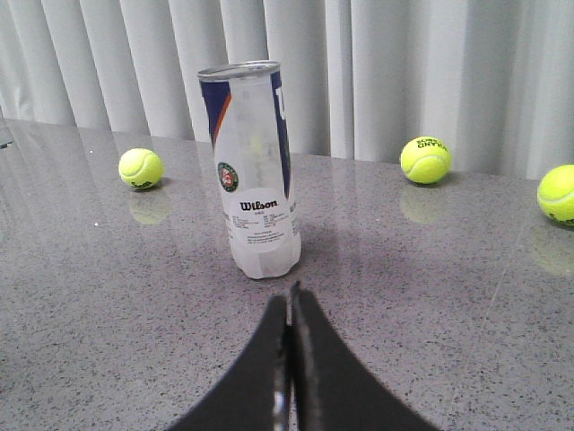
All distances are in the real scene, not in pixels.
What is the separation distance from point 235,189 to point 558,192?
13.70 inches

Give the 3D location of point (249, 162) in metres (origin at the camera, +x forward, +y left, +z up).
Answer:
(0.394, 0.031, 0.038)

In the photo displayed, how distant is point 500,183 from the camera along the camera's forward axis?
0.620 metres

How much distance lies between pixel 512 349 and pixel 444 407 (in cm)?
8.2

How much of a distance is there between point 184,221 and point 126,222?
0.279 ft

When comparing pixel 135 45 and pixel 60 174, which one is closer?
pixel 60 174

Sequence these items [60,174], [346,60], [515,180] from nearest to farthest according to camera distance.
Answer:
[515,180], [346,60], [60,174]

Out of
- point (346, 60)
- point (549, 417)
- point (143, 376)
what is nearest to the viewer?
point (549, 417)

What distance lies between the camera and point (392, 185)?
654 millimetres

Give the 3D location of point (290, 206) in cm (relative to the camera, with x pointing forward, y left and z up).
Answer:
(43.3, -0.6, -0.1)

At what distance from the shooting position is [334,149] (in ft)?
2.575

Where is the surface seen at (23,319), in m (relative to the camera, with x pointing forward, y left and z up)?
(0.438, 0.256, -0.112)

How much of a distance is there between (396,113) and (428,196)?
0.172 m

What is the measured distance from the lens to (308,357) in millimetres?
82

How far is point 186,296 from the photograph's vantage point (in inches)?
17.54

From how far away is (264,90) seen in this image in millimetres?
366

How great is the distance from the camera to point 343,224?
1.815 ft

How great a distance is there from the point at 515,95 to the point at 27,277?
0.669 metres

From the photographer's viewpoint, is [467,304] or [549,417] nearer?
[549,417]

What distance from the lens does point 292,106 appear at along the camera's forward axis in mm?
798

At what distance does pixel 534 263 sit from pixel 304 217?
0.873 feet

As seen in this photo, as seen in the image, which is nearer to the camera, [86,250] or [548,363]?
[548,363]

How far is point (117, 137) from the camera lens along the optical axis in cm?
107.8
